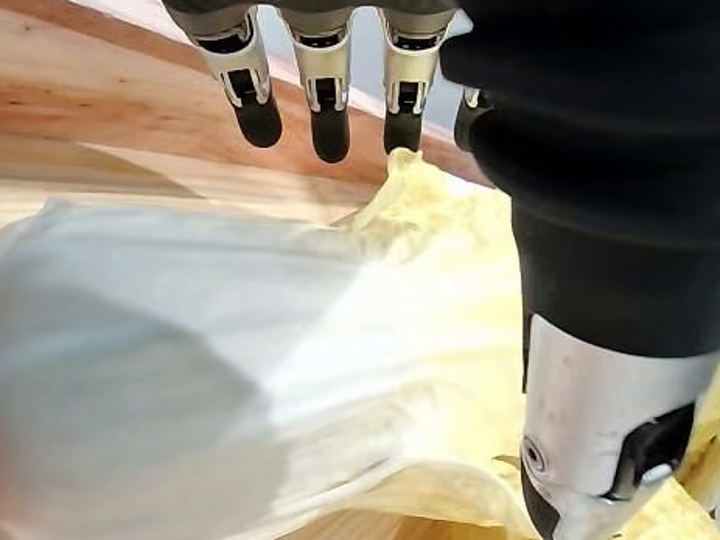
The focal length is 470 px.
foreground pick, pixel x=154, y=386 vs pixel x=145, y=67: pixel x=154, y=386
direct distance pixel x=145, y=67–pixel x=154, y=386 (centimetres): 11.2
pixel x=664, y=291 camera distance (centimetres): 6.4
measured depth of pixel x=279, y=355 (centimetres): 15.0
